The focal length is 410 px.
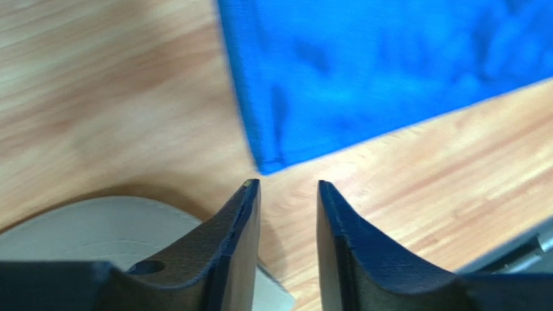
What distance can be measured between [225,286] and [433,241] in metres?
0.257

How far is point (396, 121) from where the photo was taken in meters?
0.208

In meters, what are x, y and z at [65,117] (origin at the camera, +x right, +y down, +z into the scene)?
(-0.077, -0.014, 0.150)

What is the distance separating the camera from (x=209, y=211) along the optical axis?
201 millimetres

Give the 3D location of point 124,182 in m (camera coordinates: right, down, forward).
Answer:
(-0.064, 0.011, 0.175)

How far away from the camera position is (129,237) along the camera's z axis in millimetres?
173

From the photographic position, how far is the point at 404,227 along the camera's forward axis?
0.883 feet

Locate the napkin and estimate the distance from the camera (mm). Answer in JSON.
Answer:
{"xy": [448, 22], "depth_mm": 183}

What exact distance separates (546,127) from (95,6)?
0.889 feet

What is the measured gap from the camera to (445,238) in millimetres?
297

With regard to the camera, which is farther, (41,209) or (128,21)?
(41,209)

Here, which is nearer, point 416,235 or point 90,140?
point 90,140

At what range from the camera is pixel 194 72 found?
15.6cm

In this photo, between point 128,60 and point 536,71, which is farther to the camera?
point 536,71

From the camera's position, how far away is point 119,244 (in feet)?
0.566

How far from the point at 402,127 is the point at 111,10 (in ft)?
0.488

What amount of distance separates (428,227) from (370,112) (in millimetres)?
122

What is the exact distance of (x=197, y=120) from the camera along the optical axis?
169 millimetres
